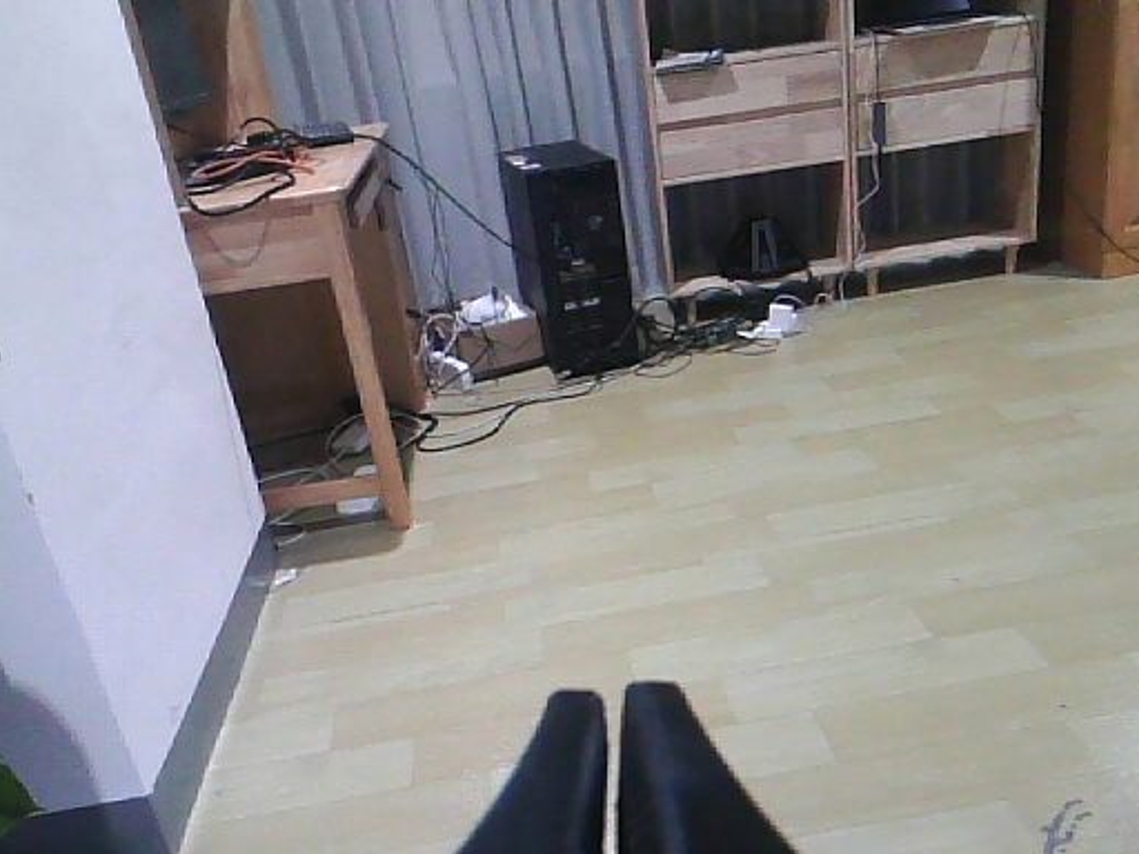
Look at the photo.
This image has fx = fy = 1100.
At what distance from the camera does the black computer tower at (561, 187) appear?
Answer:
around 2956 mm
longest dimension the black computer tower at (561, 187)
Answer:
around 654 mm
